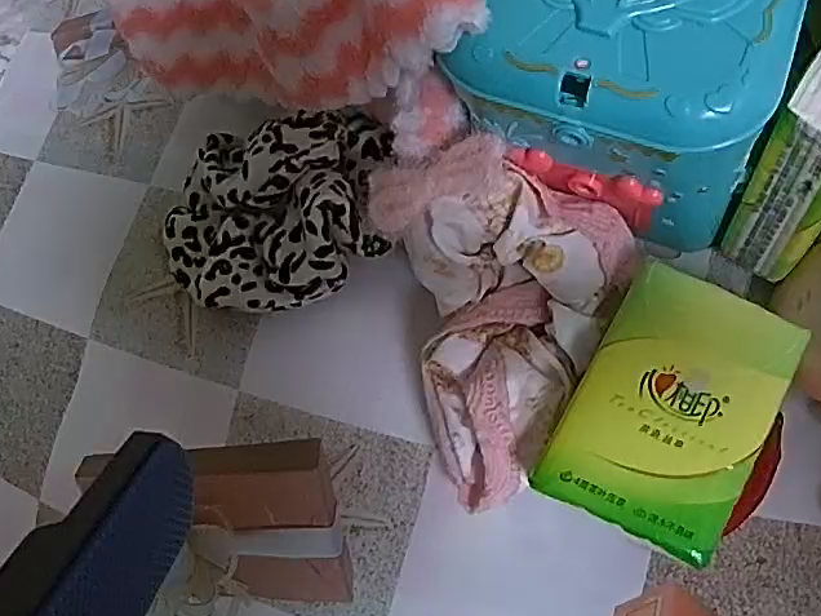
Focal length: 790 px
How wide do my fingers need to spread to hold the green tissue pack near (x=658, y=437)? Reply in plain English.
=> The green tissue pack near (x=658, y=437): about 0.045 meters.
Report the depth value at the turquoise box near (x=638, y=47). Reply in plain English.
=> It's about 0.166 meters away.
